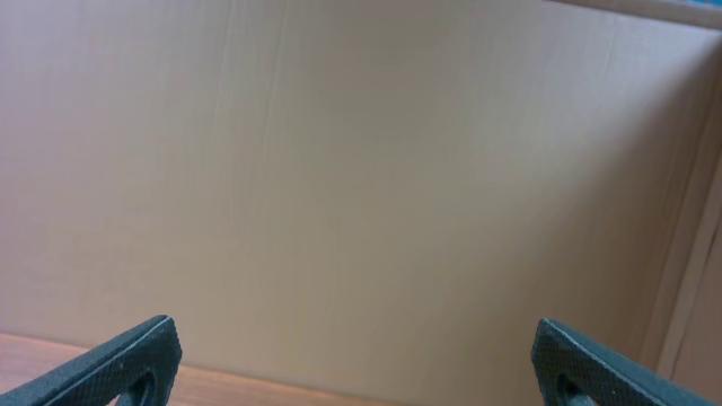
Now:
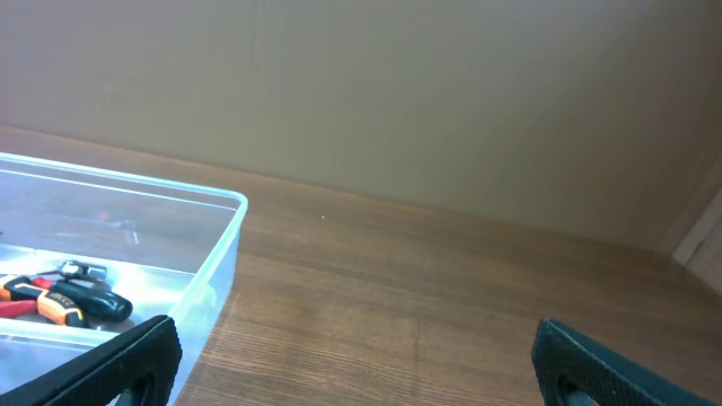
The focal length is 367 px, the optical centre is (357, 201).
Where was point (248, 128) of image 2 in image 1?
[229, 334]
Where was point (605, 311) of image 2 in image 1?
out of view
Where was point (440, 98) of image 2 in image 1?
[399, 308]
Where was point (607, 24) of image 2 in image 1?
[525, 250]
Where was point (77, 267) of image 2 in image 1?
out of view
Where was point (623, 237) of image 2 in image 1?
out of view
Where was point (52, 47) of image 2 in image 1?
[62, 266]
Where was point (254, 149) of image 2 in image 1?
[232, 353]
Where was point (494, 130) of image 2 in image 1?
[448, 333]
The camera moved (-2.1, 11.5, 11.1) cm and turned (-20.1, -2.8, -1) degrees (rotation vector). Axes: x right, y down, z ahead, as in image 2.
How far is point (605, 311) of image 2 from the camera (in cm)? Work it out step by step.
Match in image 1: out of view, so can't triangulate
Depth ≈ 44.3 cm
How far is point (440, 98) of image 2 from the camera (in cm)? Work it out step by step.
Match in image 1: (399, 308)
Lens distortion: small
Corrected for the turn = (399, 308) rotated by (20.1, 2.8, 1) degrees = (415, 177)
Shift in y = 177 − 98 = 79 px
Pixels from centre = 177 − 201 = -24 px
Depth = (focal length × move down − pixels from centre × move ahead) ÷ shift = (367 × 11.5 − (-24) × 11.1) ÷ 79 = (4220.5 − (-266.4)) ÷ 79 = 4486.9 ÷ 79 = 56.8 cm
